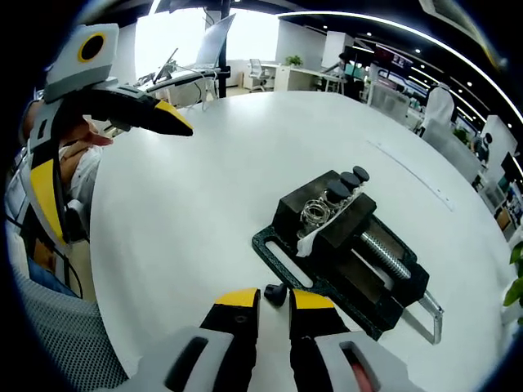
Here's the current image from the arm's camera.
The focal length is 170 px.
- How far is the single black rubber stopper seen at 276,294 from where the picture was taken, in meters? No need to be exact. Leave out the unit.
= 0.12
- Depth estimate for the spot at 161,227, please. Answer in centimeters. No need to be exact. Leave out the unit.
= 16
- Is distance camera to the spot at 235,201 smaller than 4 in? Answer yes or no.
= no
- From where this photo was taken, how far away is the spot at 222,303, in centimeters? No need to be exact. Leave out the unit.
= 8
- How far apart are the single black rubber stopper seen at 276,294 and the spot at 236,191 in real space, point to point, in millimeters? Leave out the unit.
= 127
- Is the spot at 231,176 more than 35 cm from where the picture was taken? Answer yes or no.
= no
